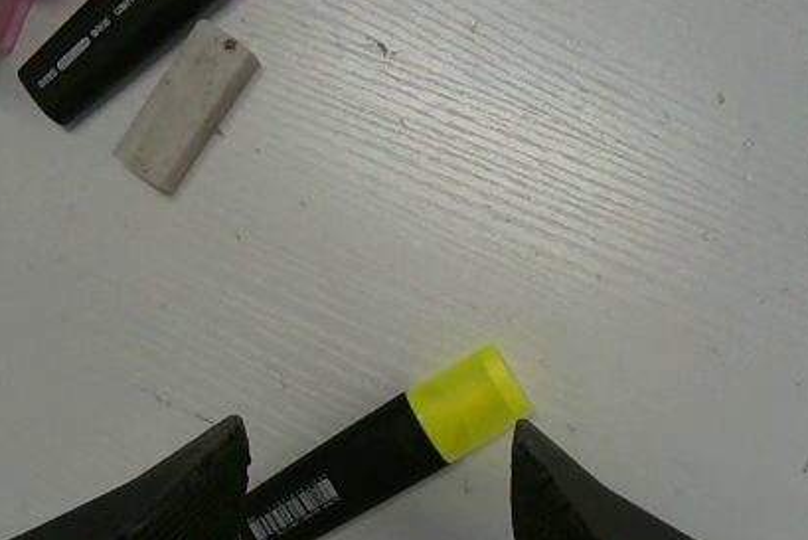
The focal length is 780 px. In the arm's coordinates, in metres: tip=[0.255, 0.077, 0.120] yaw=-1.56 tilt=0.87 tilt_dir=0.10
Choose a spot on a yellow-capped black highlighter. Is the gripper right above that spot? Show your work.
Yellow-capped black highlighter: pixel (370, 467)
Going straight down, the gripper lands at: (424, 394)
Offset right in the image: about -0.017 m
Offset up in the image: about -0.024 m
Image right, in the arm's axes = (cos(yaw), sin(yaw)) = (cos(-1.56), sin(-1.56)) = (0.011, -1.000)
Image up, in the arm's axes = (-sin(yaw), cos(yaw)) = (1.000, 0.011)
Move = offset right * image right + offset up * image up = -0.017 * (0.011, -1.000) + (-0.024) * (1.000, 0.011) = (-0.024, 0.017) m
Target = tip + move = (0.255, 0.077) + (-0.024, 0.017) = (0.231, 0.094) m
Length of the move = sqrt((-0.024)^2 + 0.017^2) = 0.029 m
Lined up (within 0.02 m)? 0.029 >= 0.02, so no
